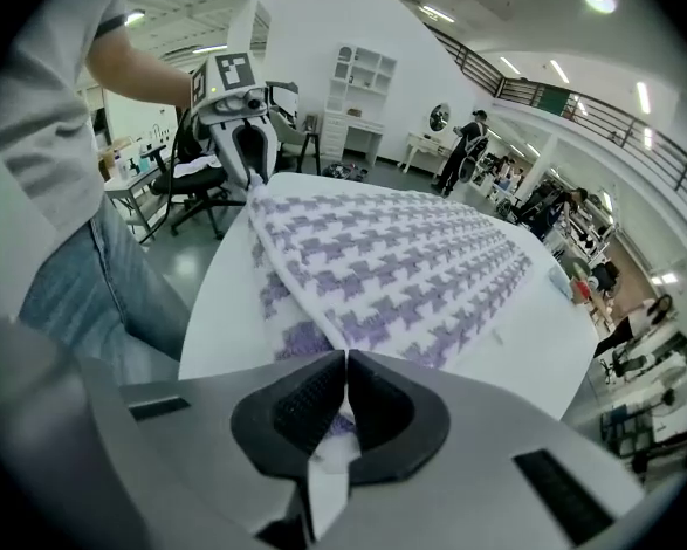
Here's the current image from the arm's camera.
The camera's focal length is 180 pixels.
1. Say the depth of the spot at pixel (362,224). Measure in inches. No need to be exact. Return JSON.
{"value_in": 11}
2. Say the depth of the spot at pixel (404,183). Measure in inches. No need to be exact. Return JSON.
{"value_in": 118}
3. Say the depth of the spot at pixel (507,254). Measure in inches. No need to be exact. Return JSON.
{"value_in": 14}
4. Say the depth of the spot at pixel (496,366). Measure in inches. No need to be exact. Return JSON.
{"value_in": 7}
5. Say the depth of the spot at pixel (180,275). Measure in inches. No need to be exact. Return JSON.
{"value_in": 44}
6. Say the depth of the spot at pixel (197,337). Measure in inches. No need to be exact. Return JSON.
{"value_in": 6}
